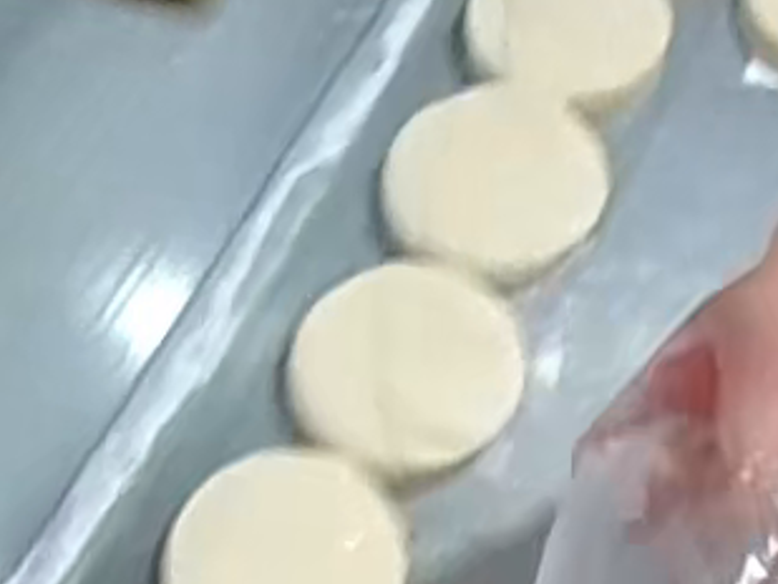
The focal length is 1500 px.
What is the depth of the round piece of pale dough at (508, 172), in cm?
62.2
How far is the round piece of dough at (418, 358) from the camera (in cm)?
59.0
